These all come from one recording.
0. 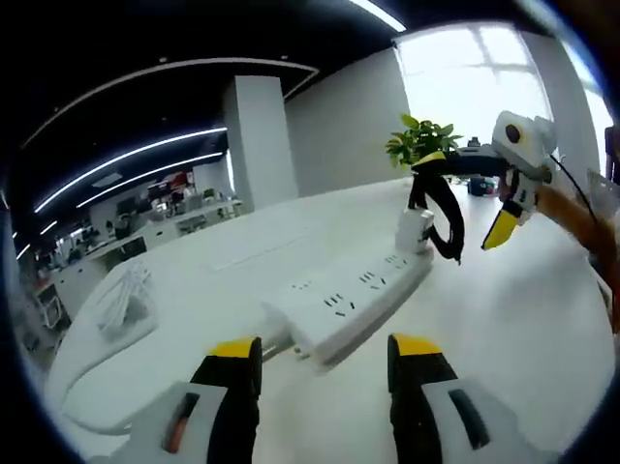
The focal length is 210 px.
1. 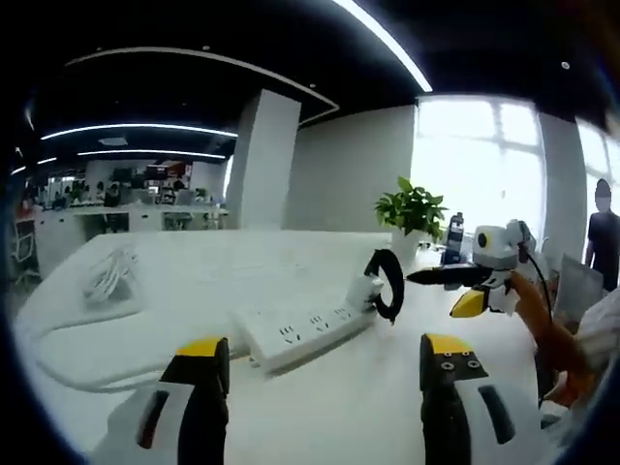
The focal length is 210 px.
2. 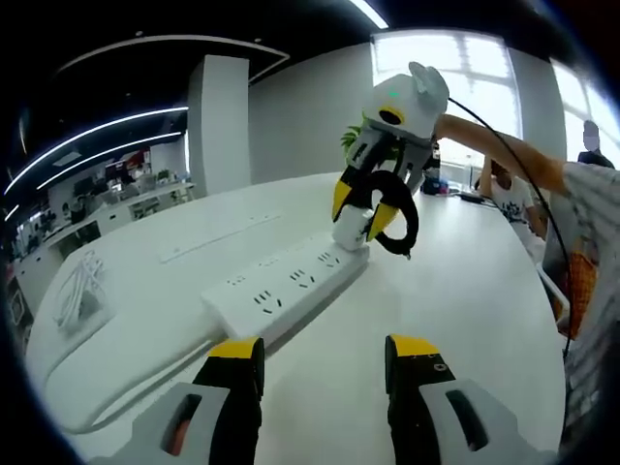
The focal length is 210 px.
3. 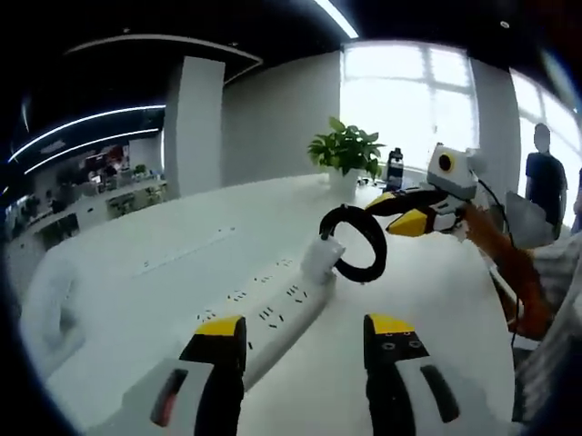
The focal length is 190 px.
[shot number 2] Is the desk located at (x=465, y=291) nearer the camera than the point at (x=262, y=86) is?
Yes
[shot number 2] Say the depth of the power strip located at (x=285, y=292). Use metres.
0.2
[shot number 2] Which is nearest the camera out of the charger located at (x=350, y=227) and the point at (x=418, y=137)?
point at (x=418, y=137)
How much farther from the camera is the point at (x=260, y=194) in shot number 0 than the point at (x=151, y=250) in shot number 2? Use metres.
2.5
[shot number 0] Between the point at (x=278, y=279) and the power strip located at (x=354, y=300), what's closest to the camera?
power strip located at (x=354, y=300)
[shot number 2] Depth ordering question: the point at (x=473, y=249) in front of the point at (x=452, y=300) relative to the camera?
No
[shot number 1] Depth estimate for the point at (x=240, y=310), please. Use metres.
0.3
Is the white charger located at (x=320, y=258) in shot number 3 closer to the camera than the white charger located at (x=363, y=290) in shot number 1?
Yes
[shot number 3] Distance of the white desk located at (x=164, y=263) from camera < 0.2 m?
No
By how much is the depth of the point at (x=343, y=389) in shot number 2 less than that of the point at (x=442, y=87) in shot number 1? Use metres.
1.5
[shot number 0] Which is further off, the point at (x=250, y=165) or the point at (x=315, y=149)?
point at (x=315, y=149)
